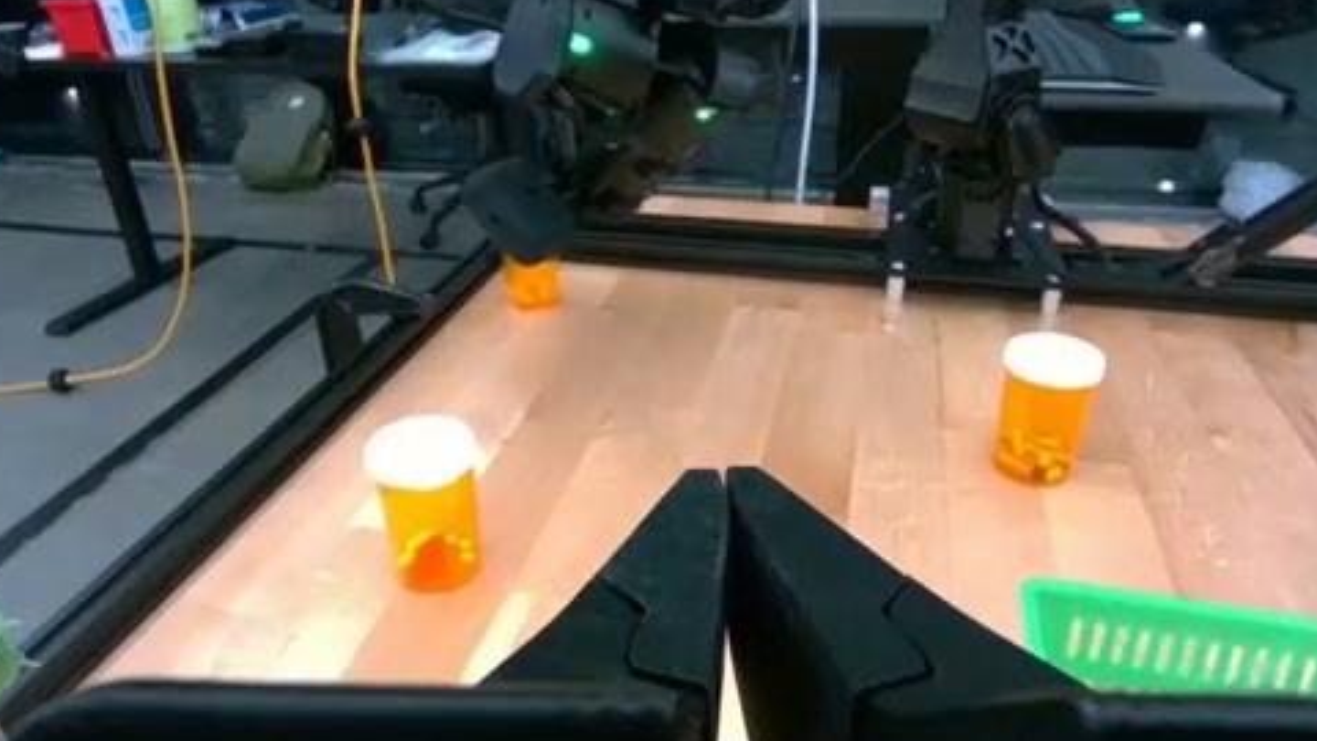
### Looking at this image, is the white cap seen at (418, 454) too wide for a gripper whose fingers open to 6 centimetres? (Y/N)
N

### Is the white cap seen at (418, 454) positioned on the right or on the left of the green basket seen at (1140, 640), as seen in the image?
left

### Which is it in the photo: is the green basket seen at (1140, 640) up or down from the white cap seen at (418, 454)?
down

